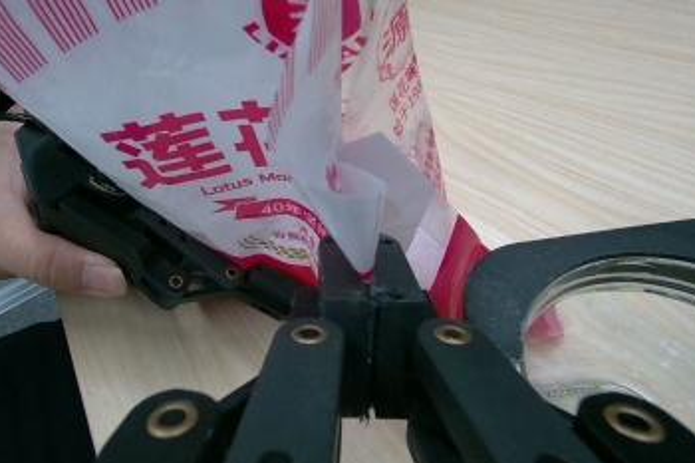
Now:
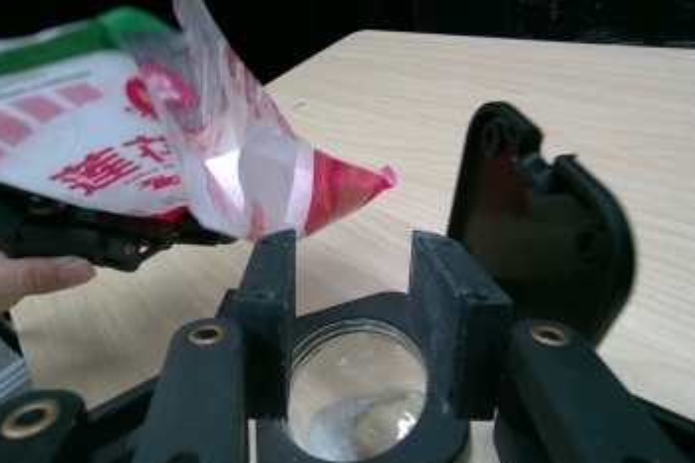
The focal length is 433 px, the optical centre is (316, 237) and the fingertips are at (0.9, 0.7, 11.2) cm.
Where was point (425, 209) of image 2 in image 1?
[592, 144]
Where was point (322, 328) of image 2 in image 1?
[581, 267]
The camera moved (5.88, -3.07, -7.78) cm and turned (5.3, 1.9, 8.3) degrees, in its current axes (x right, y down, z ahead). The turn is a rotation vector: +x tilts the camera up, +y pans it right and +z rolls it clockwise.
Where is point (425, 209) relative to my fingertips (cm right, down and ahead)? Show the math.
Match in image 1: (592, 144)
Lens distortion: small
Without the rotation = (592, 144) rotated by (-5.3, -1.9, -8.3) degrees = (555, 150)
Shift in x = 555 − 425 = 130 px
Pixels from centre = 555 − 316 = 239 px
Depth = (focal length × move right − pixels from centre × move ahead) ÷ shift = (433 × 5.88 − 239 × (-7.78)) ÷ 130 = (2546.04 − (-1859.42)) ÷ 130 = 4405.46 ÷ 130 = 33.9 cm
Right of the camera = (x − centre x) × depth ÷ focal length = (425 − 316) × 33.9 ÷ 433 = 8.5 cm
Down from the camera = (y − centre y) × depth ÷ focal length = (209 − 237) × 33.9 ÷ 433 = -2.2 cm
From the fingertips = (right, down, depth) − fingertips = (8.5, -2.2, 33.9) − (0.9, 0.7, 11.2) = (7.6, -2.9, 22.7) cm
Would closing now pinch that exact spot? no
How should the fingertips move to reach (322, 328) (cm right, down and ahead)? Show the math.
Match in image 1: (581, 267)
Lens distortion: small
Without the rotation = (581, 267) rotated by (-5.3, -1.9, -8.3) degrees = (568, 269)
Shift in x = 568 − 322 = 246 px
Pixels from centre = 568 − 316 = 252 px
Depth = (focal length × move right − pixels from centre × move ahead) ÷ shift = (433 × 5.88 − 252 × (-7.78)) ÷ 246 = (2546.04 − (-1960.56)) ÷ 246 = 4506.6 ÷ 246 = 18.3 cm
Right of the camera = (x − centre x) × depth ÷ focal length = (322 − 316) × 18.3 ÷ 433 = 0.3 cm
Down from the camera = (y − centre y) × depth ÷ focal length = (328 − 237) × 18.3 ÷ 433 = 3.8 cm
From the fingertips = (right, down, depth) − fingertips = (0.3, 3.8, 18.3) − (0.9, 0.7, 11.2) = (-0.6, 3.1, 7.1) cm
Would closing now pinch that exact spot? no
